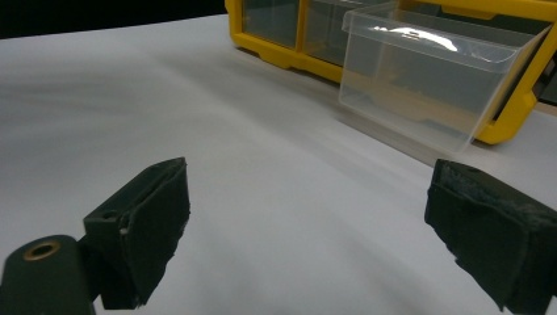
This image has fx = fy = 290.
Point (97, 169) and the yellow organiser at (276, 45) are 28.9 centimeters apart.
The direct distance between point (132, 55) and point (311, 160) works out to 33.5 centimeters.
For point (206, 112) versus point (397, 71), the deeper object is point (206, 112).
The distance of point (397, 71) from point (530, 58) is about 11.2 centimeters.
